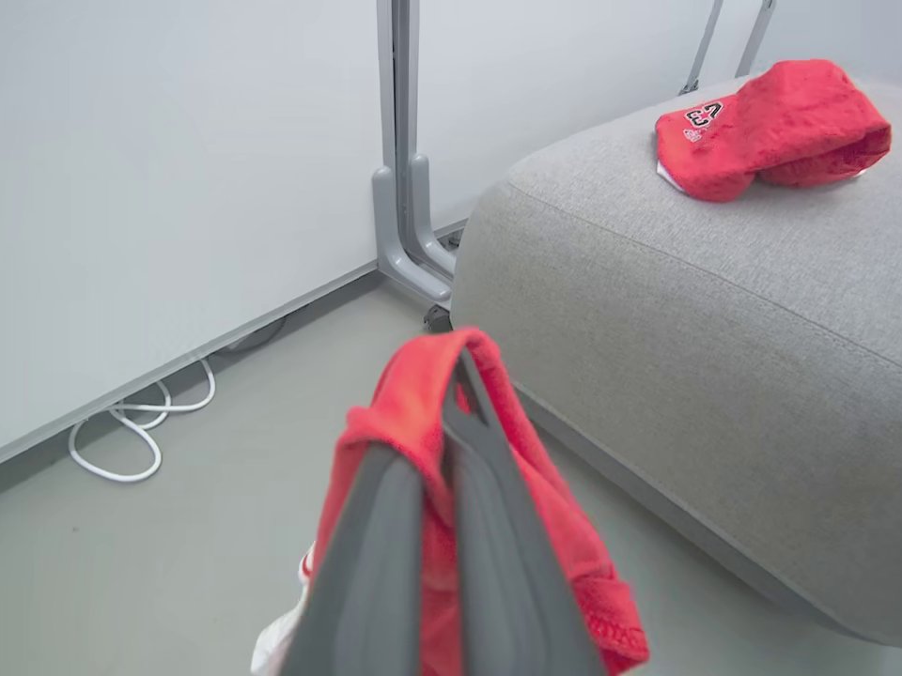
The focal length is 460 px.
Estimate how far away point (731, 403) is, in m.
0.356
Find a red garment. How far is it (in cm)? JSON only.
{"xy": [798, 130], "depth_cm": 34.7}
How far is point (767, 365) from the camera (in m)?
0.331
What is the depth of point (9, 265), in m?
0.432
